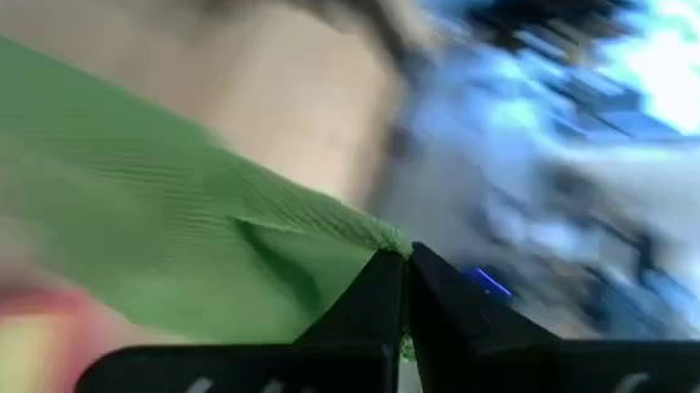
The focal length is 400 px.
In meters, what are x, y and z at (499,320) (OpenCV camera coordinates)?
(0.024, 0.020, 0.063)

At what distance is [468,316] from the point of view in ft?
0.212

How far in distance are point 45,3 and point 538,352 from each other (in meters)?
0.393

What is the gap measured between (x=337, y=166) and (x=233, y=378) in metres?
0.607

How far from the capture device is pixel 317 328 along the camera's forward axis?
6.3cm

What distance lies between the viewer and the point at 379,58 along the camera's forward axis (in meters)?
0.714

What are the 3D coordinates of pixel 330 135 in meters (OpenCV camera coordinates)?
(-0.029, -0.095, 0.625)

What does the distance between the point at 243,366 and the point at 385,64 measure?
748 mm

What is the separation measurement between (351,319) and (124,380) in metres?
0.035

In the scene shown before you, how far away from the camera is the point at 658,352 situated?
34mm

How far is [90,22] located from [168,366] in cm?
37.8

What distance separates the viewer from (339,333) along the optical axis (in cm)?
6.1

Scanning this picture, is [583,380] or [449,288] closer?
[583,380]

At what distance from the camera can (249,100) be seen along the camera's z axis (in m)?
0.495

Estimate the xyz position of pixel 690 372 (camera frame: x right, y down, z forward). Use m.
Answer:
(0.030, 0.016, 0.034)

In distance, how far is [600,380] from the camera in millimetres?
35

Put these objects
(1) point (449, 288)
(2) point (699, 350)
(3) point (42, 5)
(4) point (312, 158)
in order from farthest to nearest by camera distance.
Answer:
1. (4) point (312, 158)
2. (3) point (42, 5)
3. (1) point (449, 288)
4. (2) point (699, 350)

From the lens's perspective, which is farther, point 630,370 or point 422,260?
point 422,260

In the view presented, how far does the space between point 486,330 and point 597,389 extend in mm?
25

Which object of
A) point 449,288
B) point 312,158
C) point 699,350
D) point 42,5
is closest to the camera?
point 699,350

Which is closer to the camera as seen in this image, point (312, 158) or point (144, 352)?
point (144, 352)

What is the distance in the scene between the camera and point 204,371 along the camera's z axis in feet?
0.118

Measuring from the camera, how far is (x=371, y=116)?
0.707m
